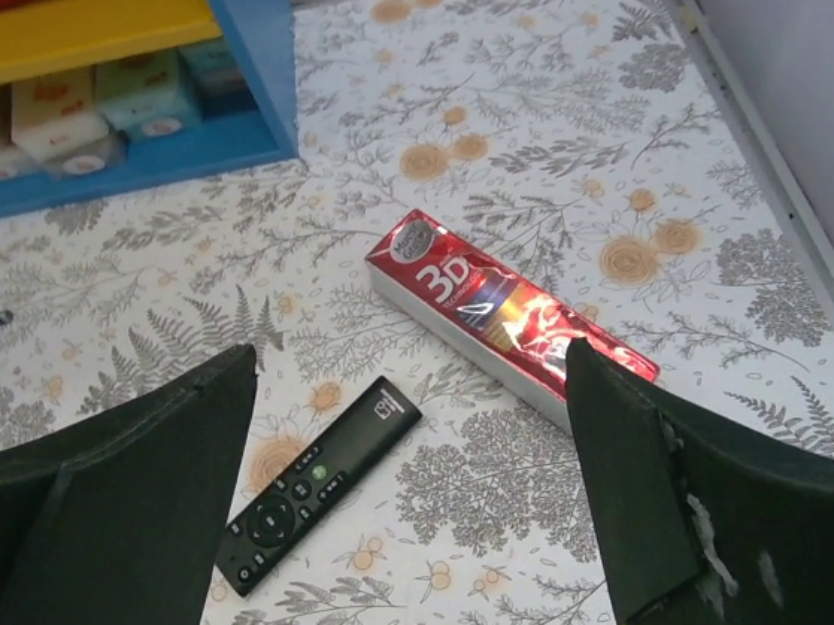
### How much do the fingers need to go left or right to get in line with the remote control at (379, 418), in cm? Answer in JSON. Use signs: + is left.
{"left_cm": 2.2}

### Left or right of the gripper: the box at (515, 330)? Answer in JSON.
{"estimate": "right"}

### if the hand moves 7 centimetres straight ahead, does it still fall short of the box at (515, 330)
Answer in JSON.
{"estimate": true}

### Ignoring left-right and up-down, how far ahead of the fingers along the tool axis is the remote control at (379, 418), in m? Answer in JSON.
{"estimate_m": 0.094}

